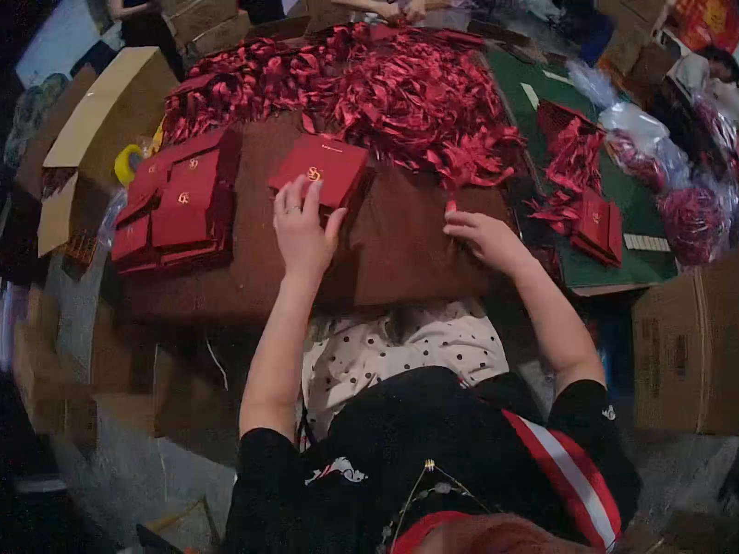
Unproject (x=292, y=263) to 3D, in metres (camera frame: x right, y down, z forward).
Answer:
(-0.106, -0.018, 0.379)

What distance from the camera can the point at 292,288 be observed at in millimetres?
376

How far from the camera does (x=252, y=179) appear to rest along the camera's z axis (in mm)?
574

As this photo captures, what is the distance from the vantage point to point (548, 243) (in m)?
0.473

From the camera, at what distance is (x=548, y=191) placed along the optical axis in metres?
0.492

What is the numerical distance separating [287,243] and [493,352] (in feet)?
1.446

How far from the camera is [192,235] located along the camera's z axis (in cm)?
44.6

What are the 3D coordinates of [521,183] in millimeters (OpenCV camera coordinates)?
(314, -197, 509)

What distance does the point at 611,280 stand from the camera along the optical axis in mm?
440

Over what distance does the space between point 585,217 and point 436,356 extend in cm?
42.2

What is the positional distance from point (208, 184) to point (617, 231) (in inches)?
33.03

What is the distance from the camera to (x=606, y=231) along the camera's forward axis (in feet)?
1.424

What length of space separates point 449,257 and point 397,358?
21.0 cm

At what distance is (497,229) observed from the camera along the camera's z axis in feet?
1.369

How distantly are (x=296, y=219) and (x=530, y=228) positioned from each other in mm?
423

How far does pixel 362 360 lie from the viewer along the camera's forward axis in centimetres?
51.3

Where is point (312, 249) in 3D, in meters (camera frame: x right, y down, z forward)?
(-0.079, -0.037, 0.384)
